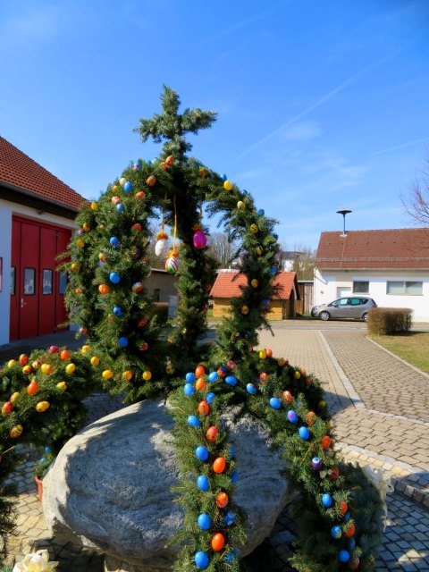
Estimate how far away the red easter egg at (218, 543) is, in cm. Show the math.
Edges: (218, 532), (218, 551)
True size ≈ 8.8 cm
Size in the image = 551 − 532 = 19 px
Focal length ≈ 420 px
Distance = focal length × true size / size in the image = 420 × 8.8 / 19 = 194.5 cm
